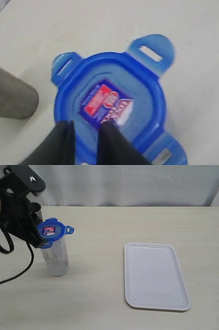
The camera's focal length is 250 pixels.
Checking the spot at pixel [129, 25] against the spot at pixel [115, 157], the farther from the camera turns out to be the spot at pixel [129, 25].
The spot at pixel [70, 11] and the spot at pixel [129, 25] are 11.8 cm apart.
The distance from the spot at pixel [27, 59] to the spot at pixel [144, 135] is 33.8 cm.
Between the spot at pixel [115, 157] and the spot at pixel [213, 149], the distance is 26.1 cm.
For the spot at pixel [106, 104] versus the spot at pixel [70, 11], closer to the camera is the spot at pixel [106, 104].
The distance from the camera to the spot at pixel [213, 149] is 31.1 cm.
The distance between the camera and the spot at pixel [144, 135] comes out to 17.4 cm.
